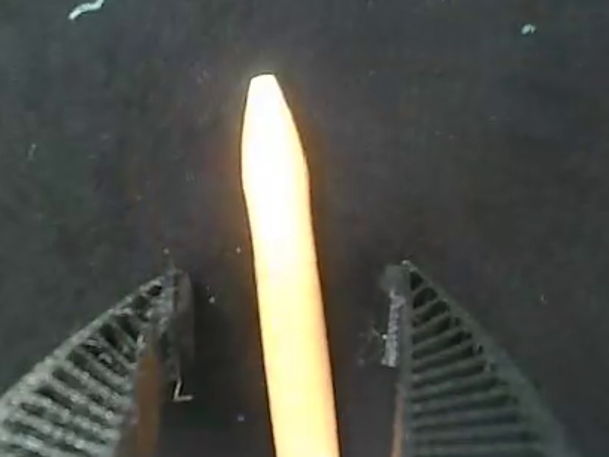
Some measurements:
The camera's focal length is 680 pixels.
**Question:** Report the depth value at the surface at x=257, y=456.
[A] 12.9 centimetres
[B] 51.4 centimetres
[C] 25.8 centimetres
[D] 6.5 centimetres
**Answer:** [A]

**Question:** What distance is the orange pen @ x=287, y=288 from the camera at?
[A] 19.1 centimetres
[B] 11.6 centimetres
**Answer:** [B]

**Question:** How far is the surface at x=126, y=271 to the orange pen @ x=287, y=288?
[A] 3.1 centimetres
[B] 4.8 centimetres
[C] 1.2 centimetres
[D] 2.0 centimetres
**Answer:** [A]

**Question:** Distance of the surface at x=593, y=172 from the lens?
[A] 13.4 centimetres
[B] 26.9 centimetres
**Answer:** [A]

**Question:** Estimate the camera's range to the surface at x=208, y=353.
[A] 23.9 centimetres
[B] 12.7 centimetres
**Answer:** [B]

**Question:** Estimate how far the surface at x=593, y=172 lies from the surface at x=460, y=130 in the physical scene. [cm]
**Answer:** 2.7 centimetres

**Question:** If you stretched a string from the surface at x=257, y=456 straight to the surface at x=208, y=353, how long would it be? [cm]
**Answer:** 2.2 centimetres

